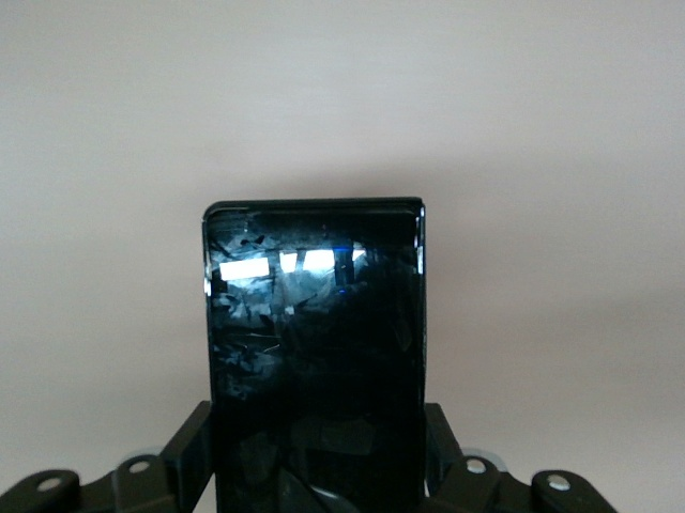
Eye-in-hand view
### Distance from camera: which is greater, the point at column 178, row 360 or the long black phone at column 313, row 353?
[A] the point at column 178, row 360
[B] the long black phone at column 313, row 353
[A]

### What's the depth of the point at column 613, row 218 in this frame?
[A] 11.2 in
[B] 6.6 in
[A]

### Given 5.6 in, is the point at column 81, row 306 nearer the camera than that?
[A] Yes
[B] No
[B]

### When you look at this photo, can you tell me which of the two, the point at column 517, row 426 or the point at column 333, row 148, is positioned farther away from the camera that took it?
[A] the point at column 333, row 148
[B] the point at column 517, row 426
[B]

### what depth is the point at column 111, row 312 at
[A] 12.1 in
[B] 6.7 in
[A]

